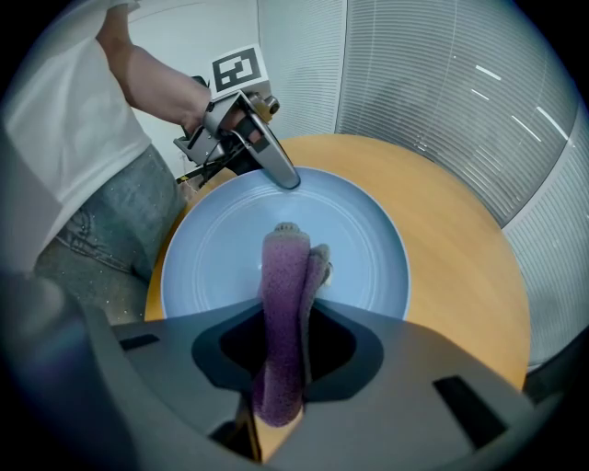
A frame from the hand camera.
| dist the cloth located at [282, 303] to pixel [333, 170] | 28.8cm |
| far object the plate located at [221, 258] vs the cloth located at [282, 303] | the plate |
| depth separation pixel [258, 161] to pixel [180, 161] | 124.7cm |
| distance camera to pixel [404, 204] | 22.3cm |
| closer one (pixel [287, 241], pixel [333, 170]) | pixel [287, 241] |
